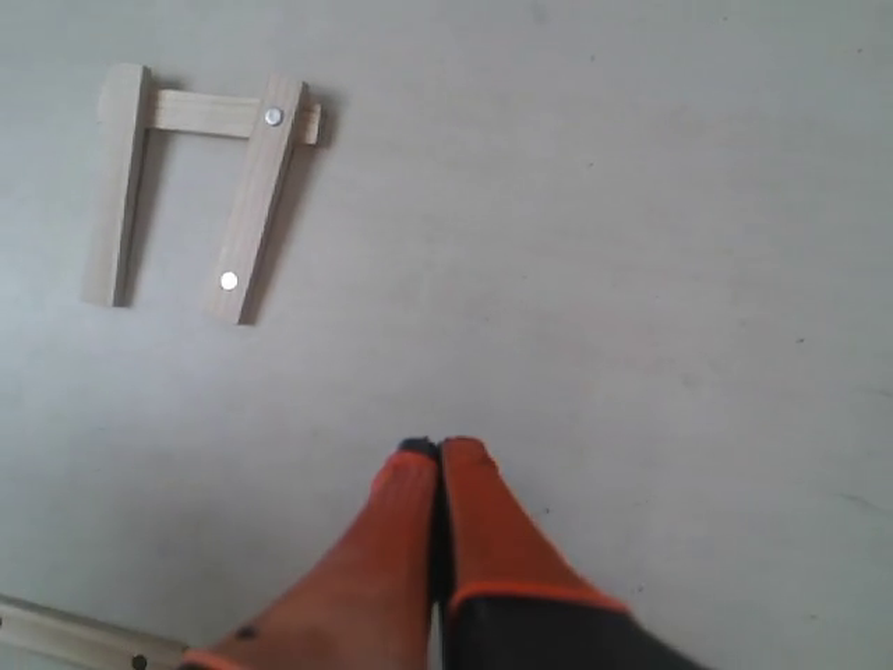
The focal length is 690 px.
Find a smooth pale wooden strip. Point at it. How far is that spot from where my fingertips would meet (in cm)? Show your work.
Where the fingertips would meet: at (441, 489), depth: about 12.0 cm
Smooth pale wooden strip: at (126, 91), depth: about 31.4 cm
Ahead = object depth - fingertip depth = 31.4 - 12.0 = 19.4 cm
Right of the fingertips: about -14.4 cm
Down from the fingertips: about -12.9 cm
Total distance = sqrt(ahead^2 + right^2 + down^2) = sqrt(19.4^2 + (-14.4)^2 + (-12.9)^2) = 27.4 cm
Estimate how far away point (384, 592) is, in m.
0.071
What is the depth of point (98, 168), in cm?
31.8
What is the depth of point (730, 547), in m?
0.266
